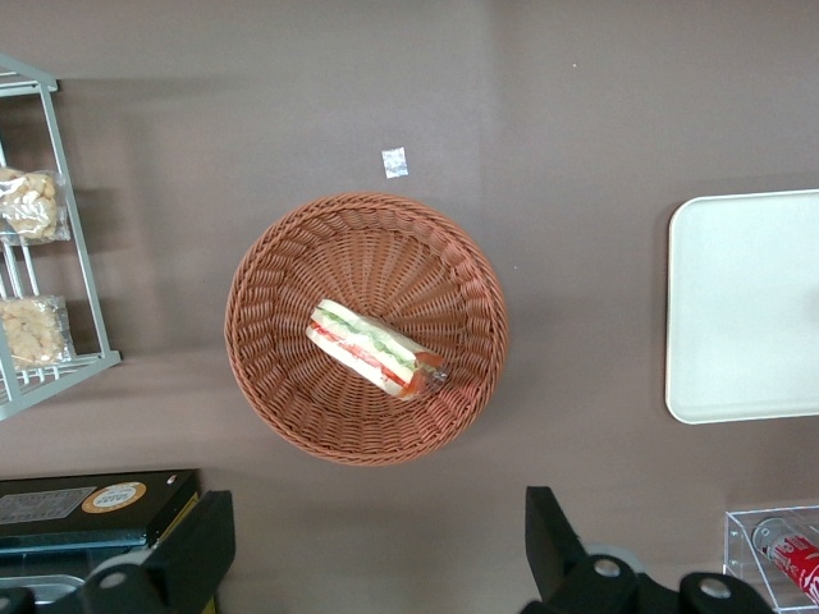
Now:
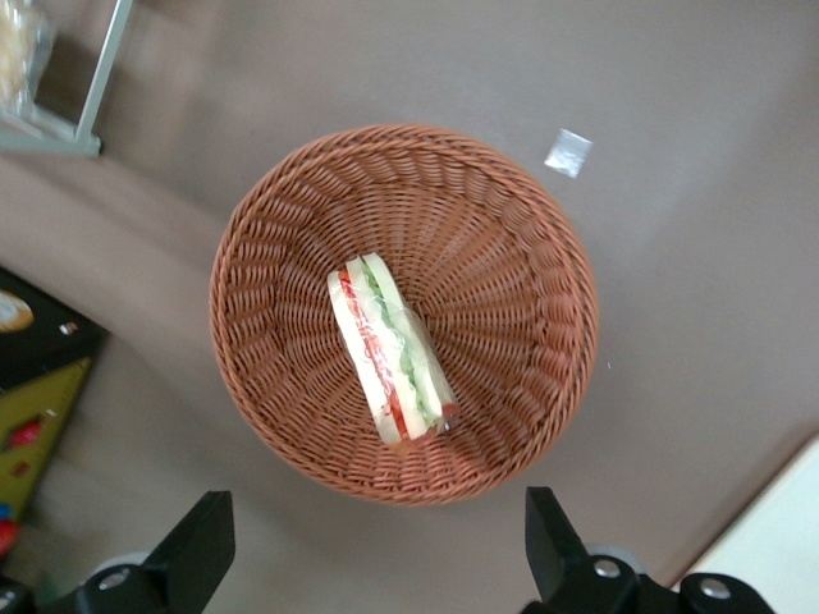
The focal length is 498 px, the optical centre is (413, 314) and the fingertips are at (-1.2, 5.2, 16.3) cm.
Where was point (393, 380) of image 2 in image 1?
[377, 359]
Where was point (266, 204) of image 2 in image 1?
[240, 314]
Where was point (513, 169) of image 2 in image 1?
[364, 195]
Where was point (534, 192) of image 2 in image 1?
[385, 199]
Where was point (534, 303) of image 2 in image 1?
[439, 262]
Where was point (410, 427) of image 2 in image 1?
[403, 378]
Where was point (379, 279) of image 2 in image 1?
[336, 312]
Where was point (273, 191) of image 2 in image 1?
[238, 304]
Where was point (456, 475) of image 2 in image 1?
[467, 399]
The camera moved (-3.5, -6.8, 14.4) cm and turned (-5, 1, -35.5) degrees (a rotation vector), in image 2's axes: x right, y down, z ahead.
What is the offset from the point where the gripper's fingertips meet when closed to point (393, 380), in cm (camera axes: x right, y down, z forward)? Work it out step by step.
In image 1: (377, 359)
Lens distortion: small
Corrected for the turn = (377, 359) rotated by (5, -1, 35.5) degrees = (362, 286)
Parallax in y = 286 - 380 = -94 px
Pixels from centre = 286 - 314 = -28 px
Depth = (focal length * move down - pixels from centre * move ahead) / parallax = (498 * (-6.8) - (-28) * 14.4) / (-94) = (-3386.4 - (-403.2)) / (-94) = -2983.2 / (-94) = 31.7 cm
Right of the camera = (x - centre x) * depth / focal length = (393 - 413) * 31.7 / 498 = -1.3 cm
Down from the camera = (y - centre y) * depth / focal length = (380 - 314) * 31.7 / 498 = 4.2 cm
From the fingertips = (right, down, depth) - fingertips = (-1.3, 4.2, 31.7) - (-1.2, 5.2, 16.3) = (-0.1, -1.0, 15.4) cm
If I closed now, would that point be between the fingertips? no
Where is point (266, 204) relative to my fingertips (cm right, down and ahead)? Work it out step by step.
In image 1: (240, 314)
Lens distortion: small
Corrected for the turn = (240, 314) rotated by (5, -1, 35.5) degrees = (274, 168)
Parallax in y = 168 - 204 = -36 px
Pixels from centre = 168 - 314 = -146 px
Depth = (focal length * move down - pixels from centre * move ahead) / parallax = (498 * (-6.8) - (-146) * 14.4) / (-36) = (-3386.4 - (-2102.4)) / (-36) = -1284 / (-36) = 35.7 cm
Right of the camera = (x - centre x) * depth / focal length = (266 - 413) * 35.7 / 498 = -10.5 cm
Down from the camera = (y - centre y) * depth / focal length = (204 - 314) * 35.7 / 498 = -7.9 cm
From the fingertips = (right, down, depth) - fingertips = (-10.5, -7.9, 35.7) - (-1.2, 5.2, 16.3) = (-9.3, -13.1, 19.4) cm
If I closed now, would that point be between the fingertips? no
